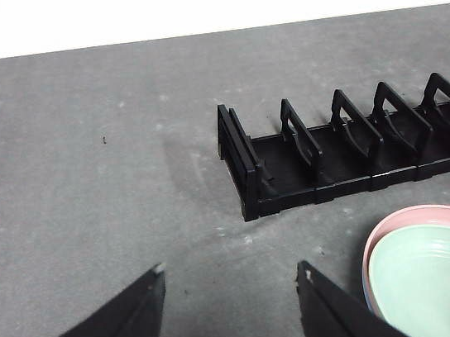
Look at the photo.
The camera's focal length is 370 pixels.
Input: What is the Euclidean distance from the gripper fingertips to the green plate at (428, 270) (mm)? Format: JSON
Output: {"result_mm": 320}
Input: What is the projected distance from the fingertips to the pink plate at (443, 215) along the approach direction (mm)? Format: JSON
Output: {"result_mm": 255}
Input: How far do I need to slide sideways to line up with the pink plate at (443, 215) (mm)? Format: JSON Positive means left.
Output: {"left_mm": -221}
Input: Align with the rack at (302, 165): left or right? Format: JSON
Output: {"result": "right"}
Input: Along the approach axis only, how far from the fingertips to the rack at (302, 165) (mm)? Format: JSON
Output: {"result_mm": 342}
